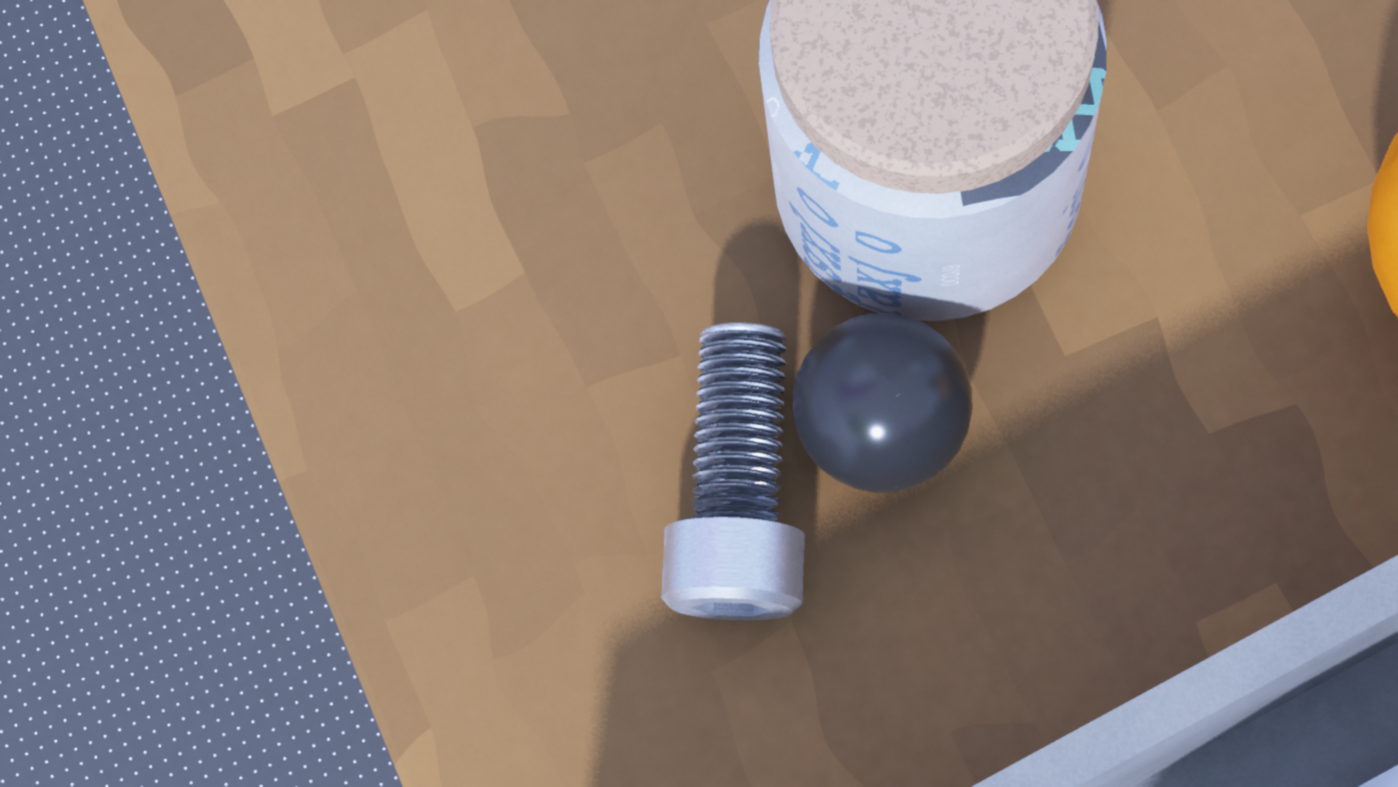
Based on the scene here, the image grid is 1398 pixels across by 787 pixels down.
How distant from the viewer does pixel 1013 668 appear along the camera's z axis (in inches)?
25.95

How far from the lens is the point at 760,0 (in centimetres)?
70.3

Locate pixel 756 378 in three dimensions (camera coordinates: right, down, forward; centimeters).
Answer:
(1.3, -0.3, 65.6)

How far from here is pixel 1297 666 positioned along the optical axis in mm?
580

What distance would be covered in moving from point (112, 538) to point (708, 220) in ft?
3.15

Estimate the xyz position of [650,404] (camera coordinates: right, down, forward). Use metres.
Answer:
(-0.011, 0.003, 0.680)

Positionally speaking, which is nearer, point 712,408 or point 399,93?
point 712,408

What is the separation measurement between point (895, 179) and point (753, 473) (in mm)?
91

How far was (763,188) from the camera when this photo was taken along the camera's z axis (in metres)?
0.69

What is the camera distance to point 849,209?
0.61 metres

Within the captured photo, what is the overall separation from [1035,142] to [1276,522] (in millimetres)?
128

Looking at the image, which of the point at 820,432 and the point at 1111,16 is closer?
the point at 820,432

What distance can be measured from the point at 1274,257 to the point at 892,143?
0.14m

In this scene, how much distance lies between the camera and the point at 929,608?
66.4cm

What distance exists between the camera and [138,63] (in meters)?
0.71

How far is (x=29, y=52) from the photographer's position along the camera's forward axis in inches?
65.40
